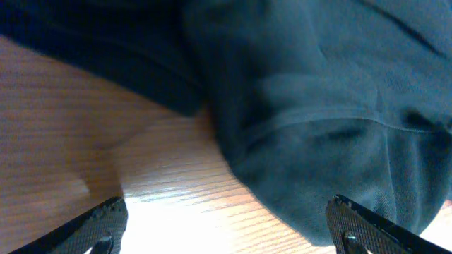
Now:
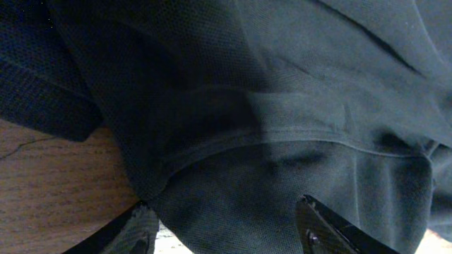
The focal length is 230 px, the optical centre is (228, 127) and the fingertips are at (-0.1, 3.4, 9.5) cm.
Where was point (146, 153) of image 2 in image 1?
[232, 128]
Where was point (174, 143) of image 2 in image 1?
[248, 120]
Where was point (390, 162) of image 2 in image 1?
[416, 137]
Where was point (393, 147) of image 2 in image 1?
[419, 124]
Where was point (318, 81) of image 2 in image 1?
[357, 68]
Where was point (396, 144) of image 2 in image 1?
[421, 122]
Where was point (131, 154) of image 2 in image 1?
[223, 128]
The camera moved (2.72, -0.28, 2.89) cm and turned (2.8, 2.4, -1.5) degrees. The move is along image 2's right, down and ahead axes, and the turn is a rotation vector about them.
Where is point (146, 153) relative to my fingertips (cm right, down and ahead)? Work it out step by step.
In image 1: (232, 128)
Lens distortion: small
With the camera's turn undone = (232, 128) rotated by (-2.8, -2.4, 1.5) degrees = (222, 139)
Shift in x = 222 - 146 = 76 px
Pixels from centre = 222 - 228 = -6 px
Depth = (focal length * move right - pixels from centre * move ahead) / shift = (230 * 2.72 - (-6) * 2.89) / 76 = (625.6 - (-17.34)) / 76 = 642.94 / 76 = 8.5 cm
Right of the camera = (x - centre x) * depth / focal length = (146 - 228) * 8.5 / 230 = -3.0 cm
Down from the camera = (y - centre y) * depth / focal length = (153 - 127) * 8.5 / 230 = 1.0 cm
Offset = (right, down, depth) - fingertips = (-3.0, 1.0, 8.5) - (-0.1, 3.4, 9.5) = (-2.9, -2.4, -1.0) cm
Would the fingertips close on that exact spot? no
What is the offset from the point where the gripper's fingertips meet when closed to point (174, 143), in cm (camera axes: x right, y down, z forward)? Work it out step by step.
In image 1: (248, 120)
Lens distortion: small
With the camera's turn undone = (248, 120) rotated by (-2.8, -2.4, 1.5) degrees = (238, 132)
Shift in x = 238 - 174 = 64 px
Pixels from centre = 238 - 228 = 10 px
Depth = (focal length * move right - pixels from centre * move ahead) / shift = (230 * 2.72 - 10 * 2.89) / 64 = (625.6 - 28.9) / 64 = 596.7 / 64 = 9.3 cm
Right of the camera = (x - centre x) * depth / focal length = (174 - 228) * 9.3 / 230 = -2.2 cm
Down from the camera = (y - centre y) * depth / focal length = (143 - 127) * 9.3 / 230 = 0.6 cm
Offset = (right, down, depth) - fingertips = (-2.2, 0.6, 9.3) - (-0.1, 3.4, 9.5) = (-2.1, -2.8, -0.2) cm
Would the fingertips close on that exact spot? no
